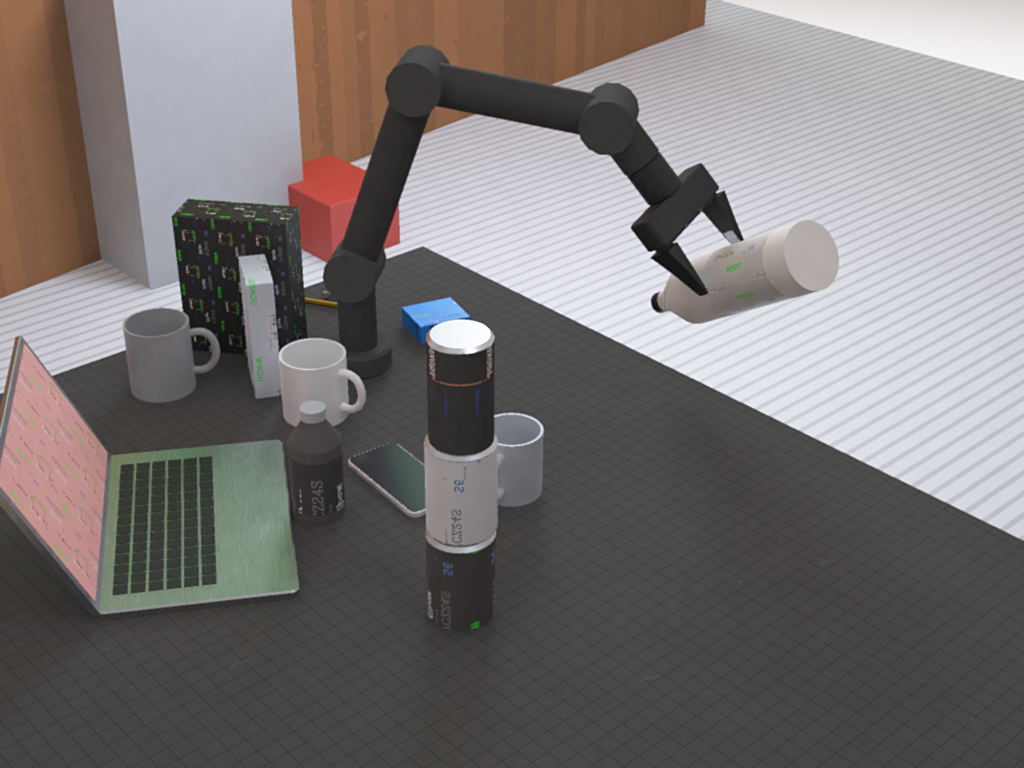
Distance, the can located at (460,387) to the box located at (218,270)? Give it in m. Digits only.
0.73
If you measured straight from the spot at (338,468) to the mug located at (163,354) with a ruler, what would you get? Give it in m. Digits only.
0.37
What's the camera depth reading for the mug located at (163,354)? Give it in m. Digits only.
1.92
